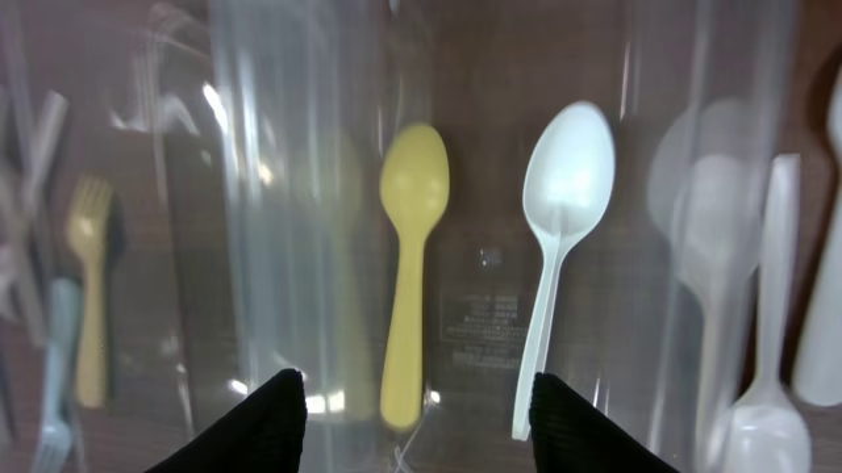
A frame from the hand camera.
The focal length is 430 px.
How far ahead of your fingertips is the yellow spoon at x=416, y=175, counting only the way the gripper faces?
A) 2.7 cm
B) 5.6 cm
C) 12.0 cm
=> C)
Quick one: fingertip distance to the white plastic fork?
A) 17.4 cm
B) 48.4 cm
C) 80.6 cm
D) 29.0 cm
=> D)
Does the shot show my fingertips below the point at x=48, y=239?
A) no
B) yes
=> B)
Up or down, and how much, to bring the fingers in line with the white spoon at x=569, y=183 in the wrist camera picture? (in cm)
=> 1.5 cm up.
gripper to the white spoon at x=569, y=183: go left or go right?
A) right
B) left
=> A)
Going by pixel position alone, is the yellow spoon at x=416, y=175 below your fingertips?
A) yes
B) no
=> B)
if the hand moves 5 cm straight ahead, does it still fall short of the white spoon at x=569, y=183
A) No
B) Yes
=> B)
